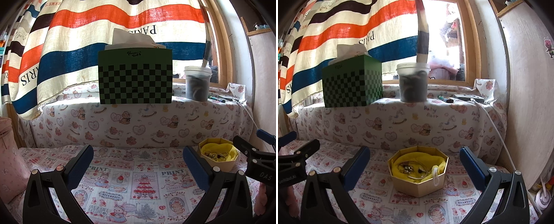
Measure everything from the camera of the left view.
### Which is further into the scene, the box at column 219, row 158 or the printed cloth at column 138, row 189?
The box

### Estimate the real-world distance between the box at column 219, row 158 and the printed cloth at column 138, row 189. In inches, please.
Approx. 8.6 in

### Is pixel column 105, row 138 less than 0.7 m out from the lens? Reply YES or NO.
YES

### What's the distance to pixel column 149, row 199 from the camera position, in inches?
Approx. 5.6 in

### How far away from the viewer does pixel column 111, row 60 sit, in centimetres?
Approx. 21.2 cm

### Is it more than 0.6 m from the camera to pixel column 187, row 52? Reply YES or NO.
NO

